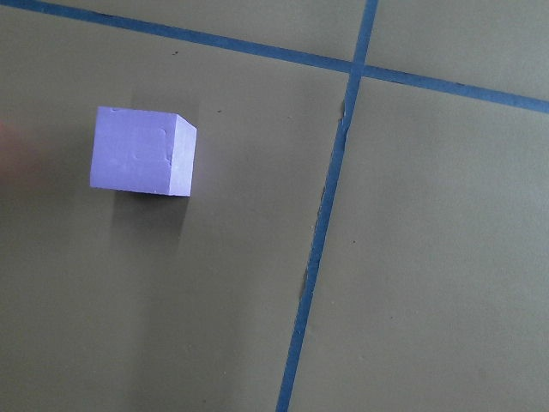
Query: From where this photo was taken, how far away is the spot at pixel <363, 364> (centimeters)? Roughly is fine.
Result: 34 cm
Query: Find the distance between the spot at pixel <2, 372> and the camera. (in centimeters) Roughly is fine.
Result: 35 cm
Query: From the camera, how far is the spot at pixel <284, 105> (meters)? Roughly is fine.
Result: 0.35 m
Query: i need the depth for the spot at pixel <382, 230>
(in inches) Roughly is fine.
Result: 13 in
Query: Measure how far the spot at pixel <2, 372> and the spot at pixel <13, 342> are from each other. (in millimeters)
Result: 29 mm
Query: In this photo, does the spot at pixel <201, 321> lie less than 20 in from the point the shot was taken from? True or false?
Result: True
